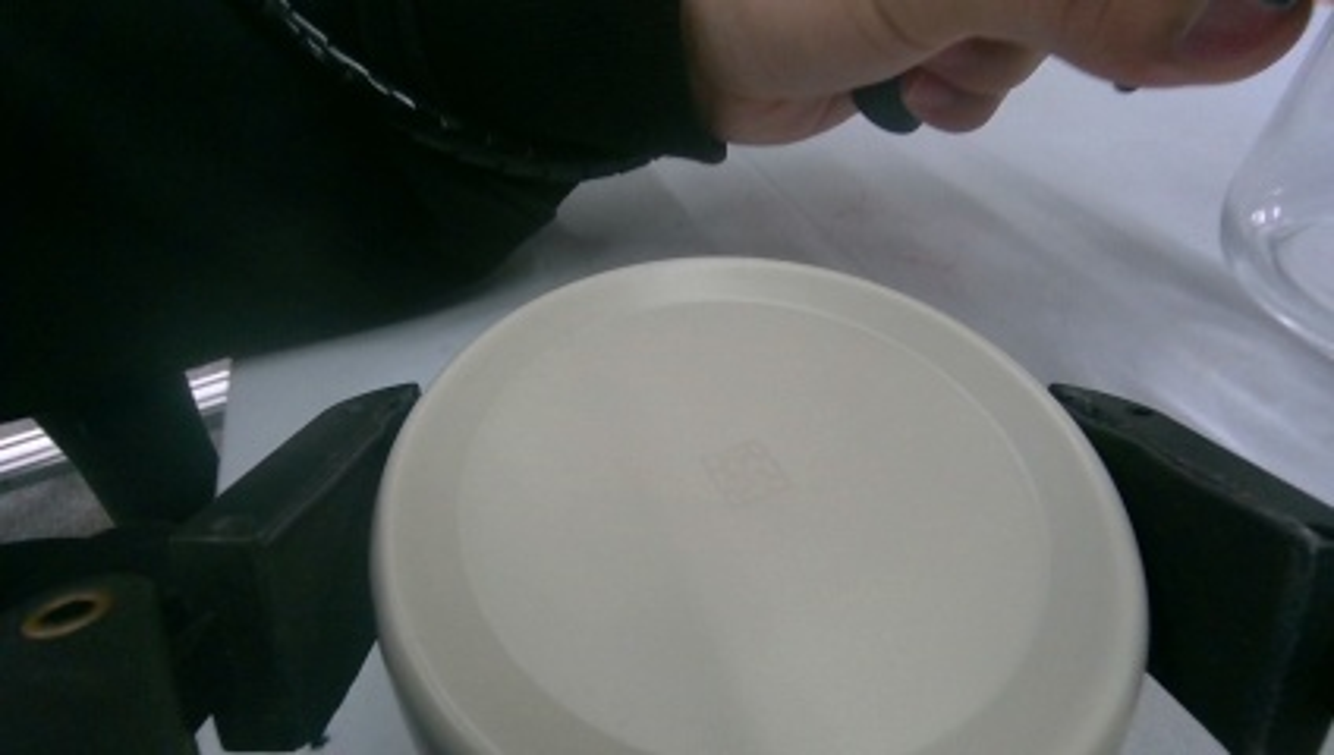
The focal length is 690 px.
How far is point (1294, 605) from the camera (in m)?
0.060
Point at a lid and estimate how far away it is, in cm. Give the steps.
Location: (756, 520)
Opposite edges: (379, 506), (1121, 506)
Apparent size = 1121 - 379 = 742 px
True size ≈ 7.6 cm
Distance from the camera = focal length * true size / apparent size = 690 * 7.6 / 742 = 7.1 cm
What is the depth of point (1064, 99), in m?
0.287
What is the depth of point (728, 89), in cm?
17.2
